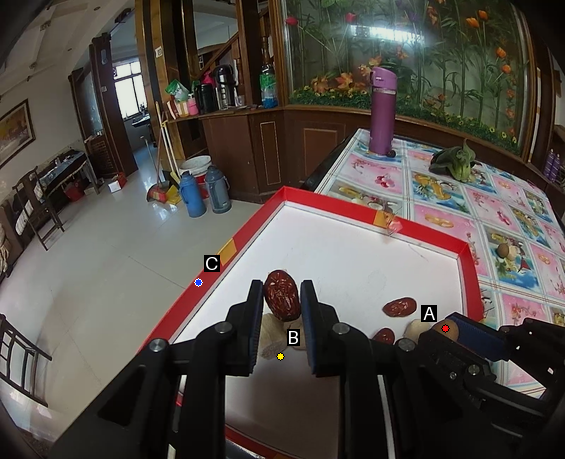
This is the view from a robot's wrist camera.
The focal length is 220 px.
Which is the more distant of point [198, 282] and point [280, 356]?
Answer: point [198, 282]
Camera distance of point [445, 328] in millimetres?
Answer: around 102 millimeters
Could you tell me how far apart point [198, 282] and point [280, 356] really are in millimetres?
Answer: around 93 millimeters
